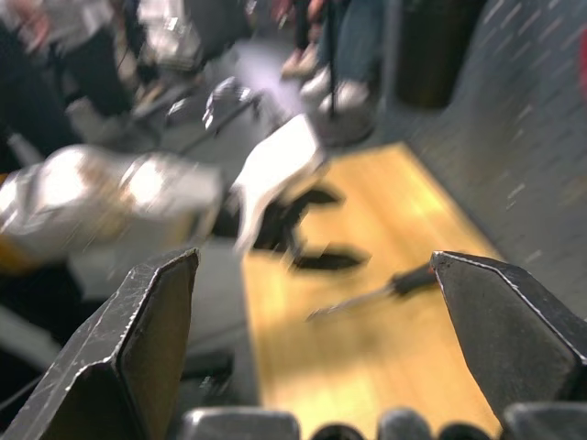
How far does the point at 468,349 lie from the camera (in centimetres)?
8.9

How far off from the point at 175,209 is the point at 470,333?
231mm

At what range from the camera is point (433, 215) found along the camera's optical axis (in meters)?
0.468

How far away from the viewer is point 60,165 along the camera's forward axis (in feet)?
0.834

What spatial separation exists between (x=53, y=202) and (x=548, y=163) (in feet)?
1.329

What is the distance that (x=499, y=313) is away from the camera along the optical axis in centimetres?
7.6

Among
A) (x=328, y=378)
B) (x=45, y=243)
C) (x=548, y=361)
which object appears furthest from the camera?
(x=328, y=378)

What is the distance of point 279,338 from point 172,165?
192mm

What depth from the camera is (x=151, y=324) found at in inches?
2.72

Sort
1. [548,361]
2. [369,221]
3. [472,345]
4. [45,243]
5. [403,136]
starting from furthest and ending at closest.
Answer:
1. [403,136]
2. [369,221]
3. [45,243]
4. [472,345]
5. [548,361]

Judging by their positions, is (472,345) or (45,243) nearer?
(472,345)

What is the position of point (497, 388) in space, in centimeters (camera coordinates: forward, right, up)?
(7.7, 4.5, -3.6)

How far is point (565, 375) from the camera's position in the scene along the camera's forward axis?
6.0 centimetres

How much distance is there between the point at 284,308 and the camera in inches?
14.95

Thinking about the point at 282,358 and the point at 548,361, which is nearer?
the point at 548,361

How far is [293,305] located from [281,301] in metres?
0.014

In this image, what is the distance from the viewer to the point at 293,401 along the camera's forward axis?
309 mm

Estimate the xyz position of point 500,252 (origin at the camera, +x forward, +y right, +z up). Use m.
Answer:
(0.411, 0.242, -0.038)

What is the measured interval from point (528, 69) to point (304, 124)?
21.8 centimetres

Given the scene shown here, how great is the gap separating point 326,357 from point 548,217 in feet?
0.805

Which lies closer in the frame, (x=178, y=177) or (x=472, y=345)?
(x=472, y=345)

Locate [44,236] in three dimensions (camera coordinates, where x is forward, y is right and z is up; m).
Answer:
(0.253, -0.172, -0.012)

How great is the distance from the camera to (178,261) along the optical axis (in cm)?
8.9
